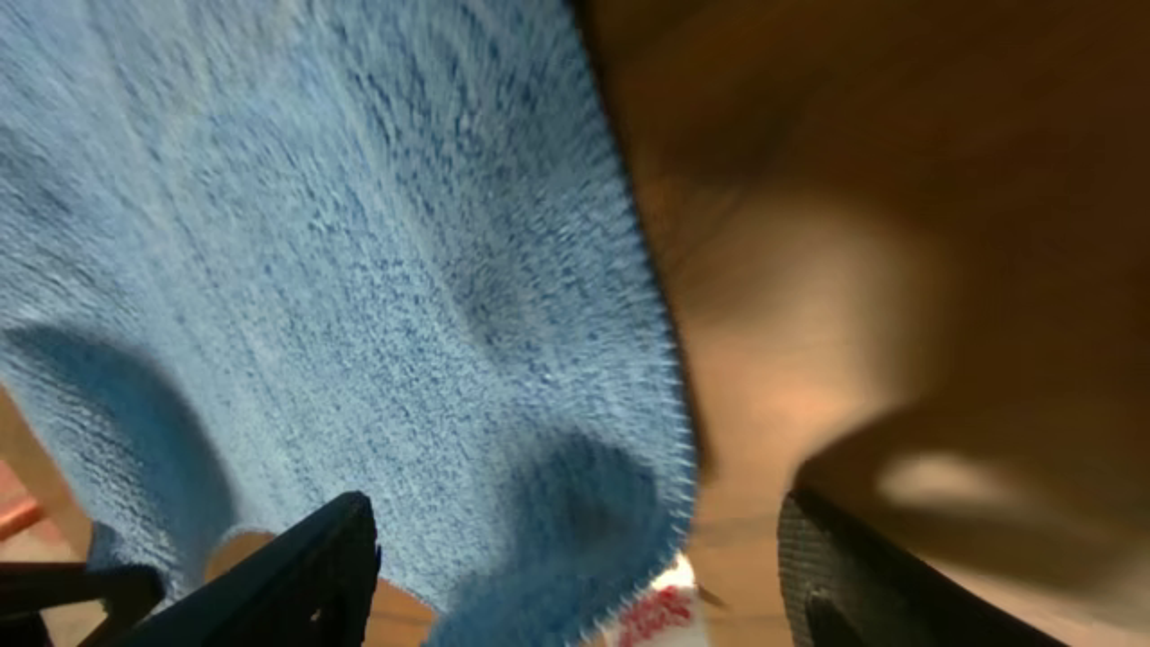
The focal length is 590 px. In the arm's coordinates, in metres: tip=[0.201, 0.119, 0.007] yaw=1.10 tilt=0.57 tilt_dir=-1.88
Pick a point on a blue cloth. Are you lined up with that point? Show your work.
Blue cloth: at (333, 304)
Spot straight below the gripper: (605, 488)
Error right in the picture ≈ -0.069 m
Error up in the picture ≈ 0.018 m
Picture right, in the arm's axes = (cos(yaw), sin(yaw)) = (cos(1.10), sin(1.10)) = (0.454, 0.891)
Picture up, in the arm's axes = (-sin(yaw), cos(yaw)) = (-0.891, 0.454)
Move = error right · picture right + error up · picture up = -0.069 · (0.454, 0.891) + 0.018 · (-0.891, 0.454) = (-0.047, -0.053) m
Target = tip + move = (0.201, 0.119) + (-0.047, -0.053) = (0.154, 0.066) m
Distance to move = √((-0.047)² + (-0.053)²) = 0.071 m
Lined up (within 0.02 m)? 0.071 ≥ 0.02, so no
